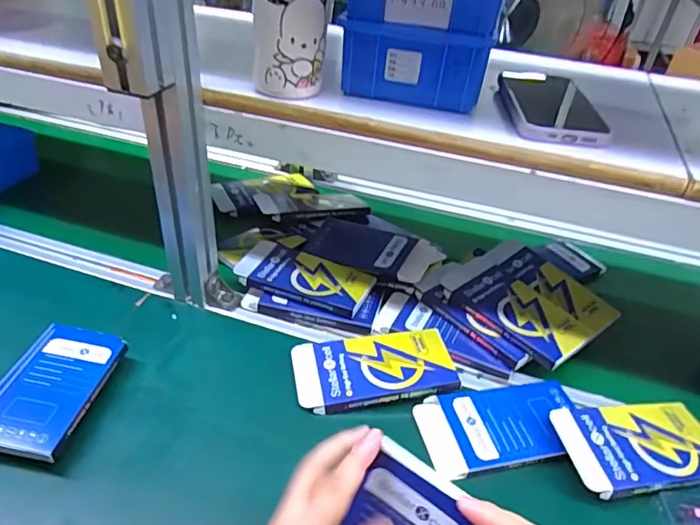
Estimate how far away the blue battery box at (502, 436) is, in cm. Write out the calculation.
Endpoints: (417, 428), (572, 405)
Actual size ≈ 14.5 cm
Apparent size = sqrt((572 - 417)^2 + (428 - 405)^2) = 157 px
Focal length ≈ 520 px
Depth = focal length * actual size / apparent size = 520 * 14.5 / 157 = 48.0 cm
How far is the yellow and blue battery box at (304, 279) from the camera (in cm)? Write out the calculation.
Endpoints: (242, 257), (365, 298)
Actual size ≈ 15.4 cm
Apparent size = sqrt((365 - 242)^2 + (298 - 257)^2) = 130 px
Depth = focal length * actual size / apparent size = 520 * 15.4 / 130 = 61.6 cm
